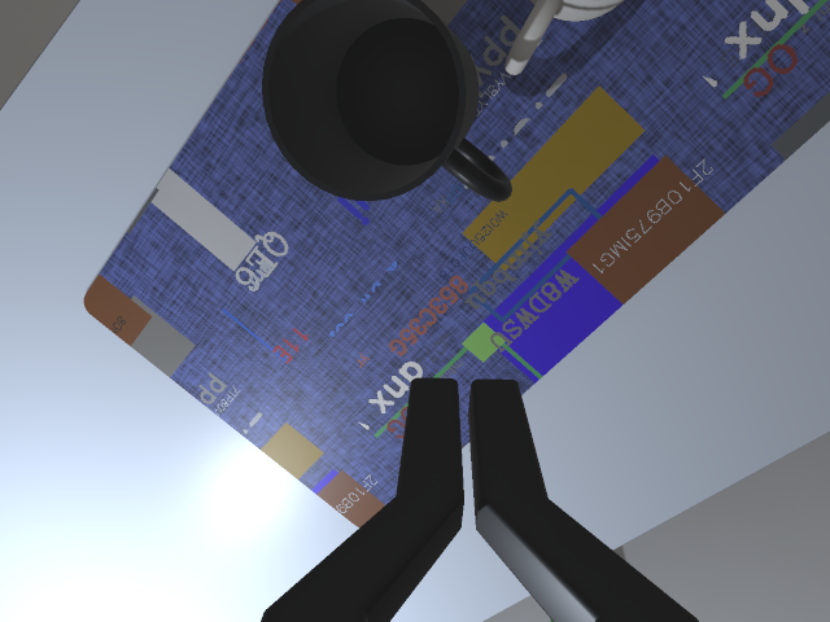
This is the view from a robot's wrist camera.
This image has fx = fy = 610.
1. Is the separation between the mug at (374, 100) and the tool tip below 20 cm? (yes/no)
No.
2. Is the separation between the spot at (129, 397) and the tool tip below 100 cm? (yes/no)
Yes.
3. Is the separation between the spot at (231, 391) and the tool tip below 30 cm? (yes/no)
No.
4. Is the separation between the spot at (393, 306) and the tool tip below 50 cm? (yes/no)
Yes.
